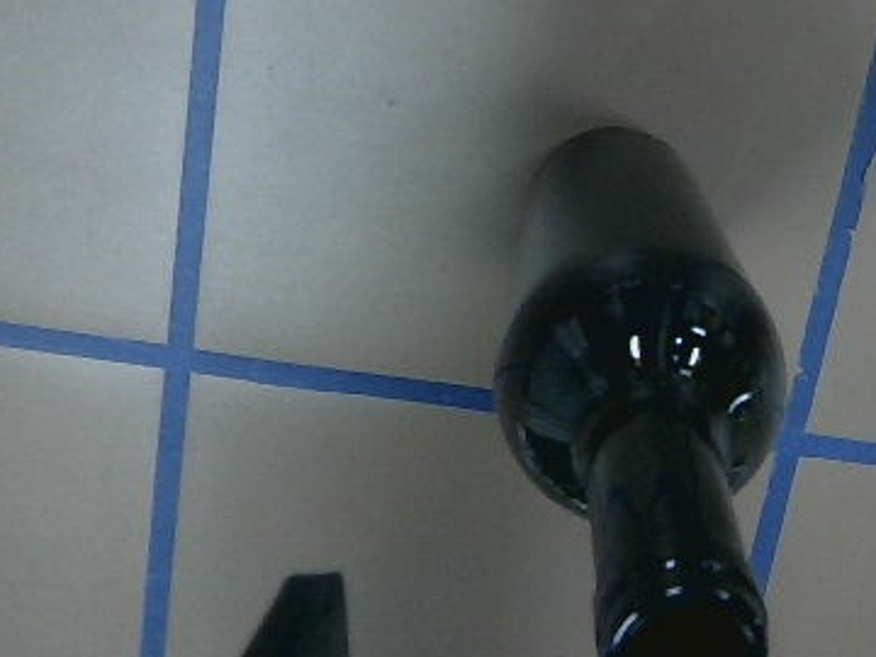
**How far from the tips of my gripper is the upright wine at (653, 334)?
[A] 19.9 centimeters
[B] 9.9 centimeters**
B

